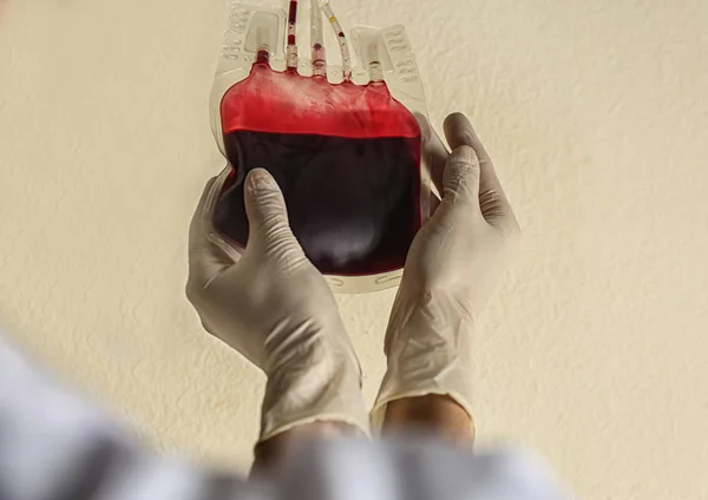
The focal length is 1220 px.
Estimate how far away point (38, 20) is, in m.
0.85
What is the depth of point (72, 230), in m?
0.84
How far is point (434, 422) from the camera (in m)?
0.65
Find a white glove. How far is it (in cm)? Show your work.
Position in the image: (448, 275)
Edges: (378, 421), (467, 122)
Size in pixels = sqrt((467 - 378)^2 + (421 - 122)^2) = 312 px
Real size ≈ 18.5 cm
Depth = focal length * real size / size in pixels = 1220 * 18.5 / 312 = 72.3 cm
